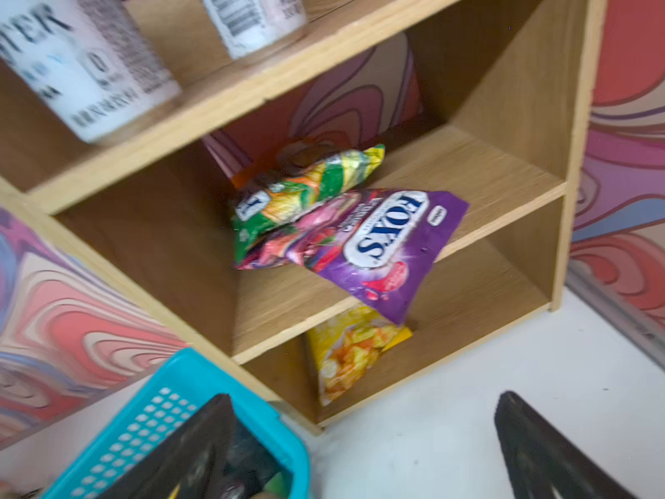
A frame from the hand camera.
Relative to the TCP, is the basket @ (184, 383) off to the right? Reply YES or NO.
NO.
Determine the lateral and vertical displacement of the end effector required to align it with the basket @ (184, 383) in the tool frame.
Left: 22.4 centimeters and down: 21.5 centimeters.
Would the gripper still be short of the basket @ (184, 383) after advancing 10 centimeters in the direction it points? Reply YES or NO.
YES.
